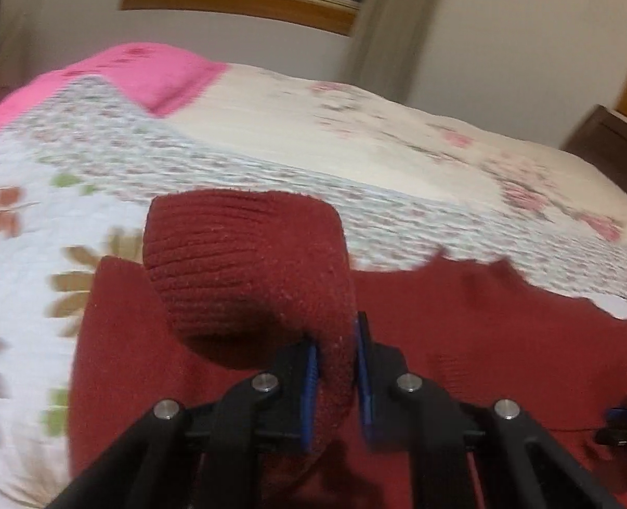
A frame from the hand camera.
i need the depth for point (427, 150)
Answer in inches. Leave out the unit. 28.4
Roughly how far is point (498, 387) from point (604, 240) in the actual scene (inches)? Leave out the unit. 21.4
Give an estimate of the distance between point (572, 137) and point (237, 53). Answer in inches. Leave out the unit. 70.8
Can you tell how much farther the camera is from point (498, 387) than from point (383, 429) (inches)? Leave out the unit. 7.3
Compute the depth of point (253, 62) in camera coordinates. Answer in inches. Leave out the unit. 56.3
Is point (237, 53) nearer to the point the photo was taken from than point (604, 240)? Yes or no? No
